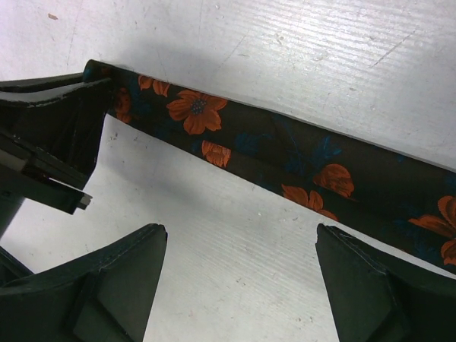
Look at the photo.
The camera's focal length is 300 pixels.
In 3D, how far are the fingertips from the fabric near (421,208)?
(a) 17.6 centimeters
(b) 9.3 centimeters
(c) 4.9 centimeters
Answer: (b) 9.3 centimeters
